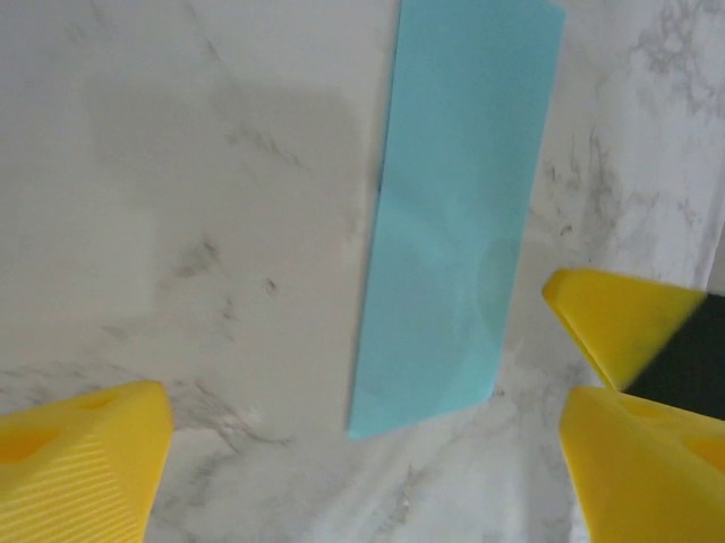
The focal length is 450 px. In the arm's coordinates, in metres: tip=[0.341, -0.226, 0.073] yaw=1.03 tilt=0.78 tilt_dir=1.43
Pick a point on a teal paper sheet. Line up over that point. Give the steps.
Teal paper sheet: at (474, 68)
Where the gripper would land: (236, 328)
Gap right in the picture ≈ 0.111 m
Gap up in the picture ≈ 0.091 m
Picture right, in the arm's axes = (cos(yaw), sin(yaw)) = (cos(1.03), sin(1.03)) = (0.515, 0.857)
Picture up, in the arm's axes = (-sin(yaw), cos(yaw)) = (-0.857, 0.515)
Move = gap right · picture right + gap up · picture up = 0.111 · (0.515, 0.857) + 0.091 · (-0.857, 0.515) = (-0.021, 0.142) m
Target = tip + move = (0.341, -0.226) + (-0.021, 0.142) = (0.320, -0.084) m
Length of the move = √((-0.021)² + 0.142²) = 0.144 m
Lined up to begin with (within 0.02 m)? 0.144 ≥ 0.02, so no
